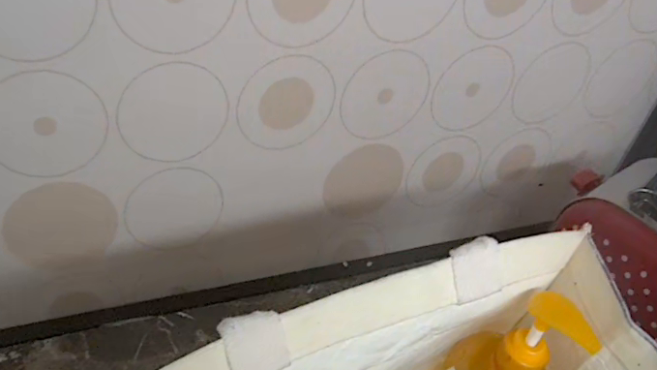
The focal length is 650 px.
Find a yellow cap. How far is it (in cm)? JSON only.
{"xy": [555, 312], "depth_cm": 44.4}
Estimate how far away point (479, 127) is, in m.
0.784
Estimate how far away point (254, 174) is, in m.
0.697
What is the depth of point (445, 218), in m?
0.882
